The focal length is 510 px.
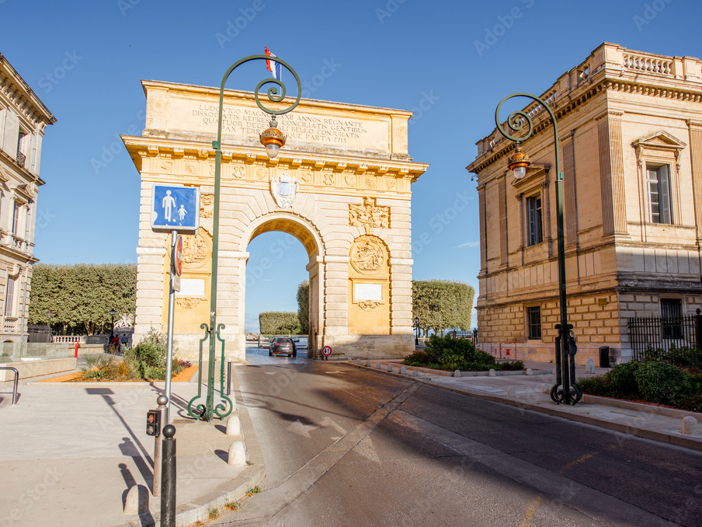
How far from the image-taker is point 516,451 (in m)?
7.52

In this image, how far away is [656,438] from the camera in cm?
857

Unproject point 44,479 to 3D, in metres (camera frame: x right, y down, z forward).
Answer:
(-3.27, 2.30, 5.34)

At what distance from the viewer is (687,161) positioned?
24.3 metres

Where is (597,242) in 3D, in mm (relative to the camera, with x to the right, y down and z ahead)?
(11215, -939, 23360)

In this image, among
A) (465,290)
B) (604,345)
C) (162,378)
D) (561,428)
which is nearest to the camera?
(561,428)

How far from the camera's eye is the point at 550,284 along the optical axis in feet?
87.0

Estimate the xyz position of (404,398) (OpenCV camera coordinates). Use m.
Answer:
(1.36, 3.47, 13.11)

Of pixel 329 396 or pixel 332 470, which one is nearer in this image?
pixel 332 470

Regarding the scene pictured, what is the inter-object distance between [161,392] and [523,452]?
904 cm

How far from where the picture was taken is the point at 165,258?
27519 millimetres

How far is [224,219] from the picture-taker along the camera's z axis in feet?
93.7

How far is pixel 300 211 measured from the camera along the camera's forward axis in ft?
96.4

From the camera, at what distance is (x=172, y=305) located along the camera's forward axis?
237 inches

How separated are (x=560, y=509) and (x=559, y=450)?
277 centimetres

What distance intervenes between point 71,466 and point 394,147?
28010mm

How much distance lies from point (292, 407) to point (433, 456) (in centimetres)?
487

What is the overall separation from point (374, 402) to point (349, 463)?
5.70 meters

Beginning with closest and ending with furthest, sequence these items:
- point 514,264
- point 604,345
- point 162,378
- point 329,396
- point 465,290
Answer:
point 329,396 < point 162,378 < point 604,345 < point 514,264 < point 465,290

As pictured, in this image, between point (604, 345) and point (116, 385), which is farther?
point (604, 345)

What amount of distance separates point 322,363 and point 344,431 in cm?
1788

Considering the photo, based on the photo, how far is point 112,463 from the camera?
598 centimetres

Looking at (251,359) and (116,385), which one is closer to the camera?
(116,385)
